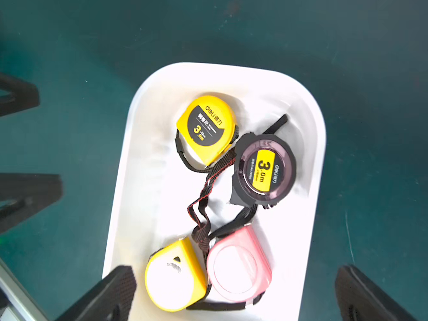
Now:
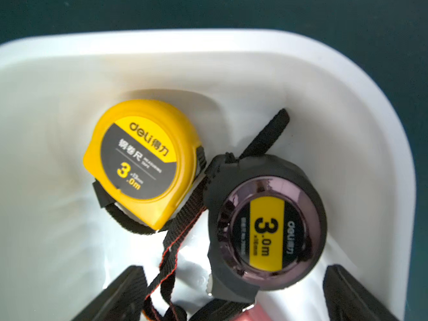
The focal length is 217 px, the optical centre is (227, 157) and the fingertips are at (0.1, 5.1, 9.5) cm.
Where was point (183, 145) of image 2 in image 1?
[229, 121]
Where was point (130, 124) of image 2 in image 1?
[206, 107]
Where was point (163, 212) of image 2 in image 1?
[212, 155]
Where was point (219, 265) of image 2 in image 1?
[237, 184]
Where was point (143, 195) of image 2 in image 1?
[204, 143]
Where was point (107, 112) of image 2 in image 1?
[196, 99]
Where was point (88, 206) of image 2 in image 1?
[168, 151]
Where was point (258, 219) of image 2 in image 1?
[260, 161]
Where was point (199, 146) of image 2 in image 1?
[236, 125]
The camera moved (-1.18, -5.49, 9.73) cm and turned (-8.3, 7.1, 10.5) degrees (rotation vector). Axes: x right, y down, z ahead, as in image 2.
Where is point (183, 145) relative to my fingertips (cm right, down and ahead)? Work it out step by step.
Match in image 1: (229, 121)
Lens distortion: small
Corrected for the turn = (229, 121) rotated by (8.3, -7.1, -10.5) degrees = (192, 90)
Shift in y = 90 - 145 = -55 px
Pixels from centre = 90 - 157 = -67 px
Depth = (focal length · move down - pixels from centre · move ahead) / shift = (217 · (-5.49) - (-67) · 9.73) / (-55) = (-1191.33 - (-651.91)) / (-55) = -539.42 / (-55) = 9.8 cm
Right of the camera = (x - centre x) · depth / focal length = (183 - 227) · 9.8 / 217 = -2.0 cm
Down from the camera = (y - centre y) · depth / focal length = (145 - 157) · 9.8 / 217 = -0.5 cm
From the fingertips = (right, down, depth) - fingertips = (-2.0, -0.5, 9.8) - (0.1, 5.1, 9.5) = (-2.1, -5.6, 0.3) cm
Is that point where the fingertips would close? no
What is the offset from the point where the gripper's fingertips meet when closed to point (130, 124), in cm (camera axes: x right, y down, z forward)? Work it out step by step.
Match in image 1: (206, 107)
Lens distortion: small, but non-square pixels can throw off triangulation
Depth ≈ 10.4 cm
Right of the camera = (x - centre x) · depth / focal length = (130 - 227) · 10.4 / 217 = -4.6 cm
Down from the camera = (y - centre y) · depth / focal length = (124 - 157) · 10.4 / 217 = -1.6 cm
From the fingertips = (right, down, depth) - fingertips = (-4.6, -1.6, 10.4) - (0.1, 5.1, 9.5) = (-4.7, -6.7, 0.9) cm
Is that point where the fingertips would close? no
